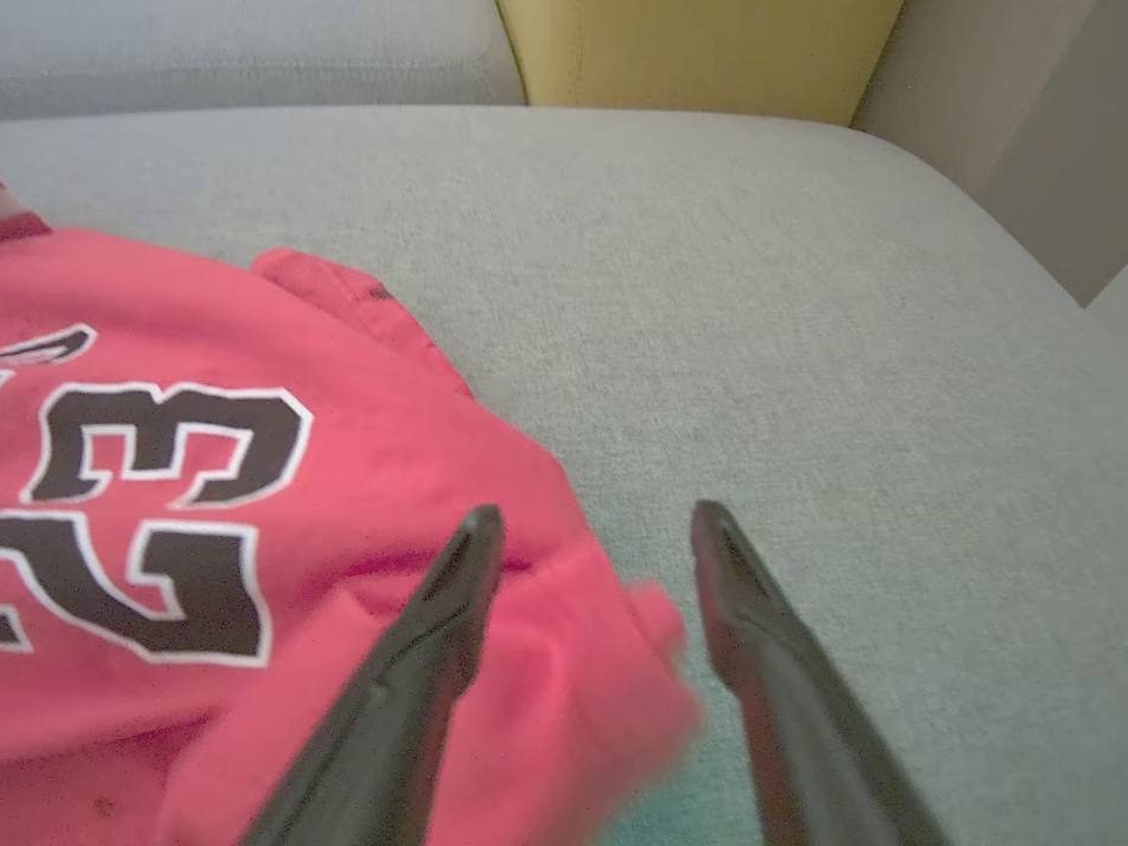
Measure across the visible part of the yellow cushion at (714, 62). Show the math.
Actual size ≈ 30.2 cm
Edges: (518, 62), (875, 62)
Size in pixels = 875 - 518 = 357 px
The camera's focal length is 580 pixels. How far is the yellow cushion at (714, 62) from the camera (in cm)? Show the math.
Distance = focal length · actual size / size in pixels = 580 · 30.2 / 357 = 49.1 cm
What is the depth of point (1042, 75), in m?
0.353
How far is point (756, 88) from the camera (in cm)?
47.1
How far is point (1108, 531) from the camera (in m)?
0.209
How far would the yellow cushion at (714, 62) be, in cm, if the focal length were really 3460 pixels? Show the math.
Distance = focal length · actual size / size in pixels = 3460 · 30.2 / 357 = 292.7 cm
